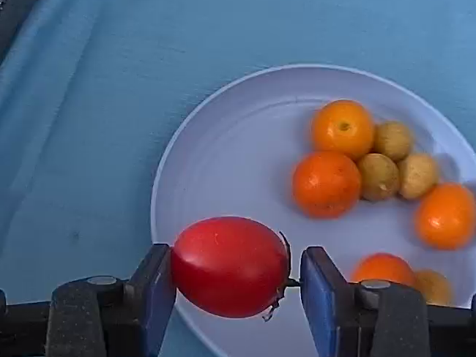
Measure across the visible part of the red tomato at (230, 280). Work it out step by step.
True size ≈ 2.5 cm
Opposite edges: (230, 216), (230, 318)
Apparent size = 318 - 216 = 102 px
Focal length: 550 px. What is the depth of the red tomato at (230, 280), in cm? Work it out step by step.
Distance = focal length × true size / apparent size = 550 × 2.5 / 102 = 13.5 cm
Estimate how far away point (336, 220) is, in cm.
30.0
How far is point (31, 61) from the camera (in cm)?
33.4
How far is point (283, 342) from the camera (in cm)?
25.9
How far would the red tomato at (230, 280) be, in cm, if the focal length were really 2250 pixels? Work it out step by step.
Distance = focal length × true size / apparent size = 2250 × 2.5 / 102 = 55.1 cm
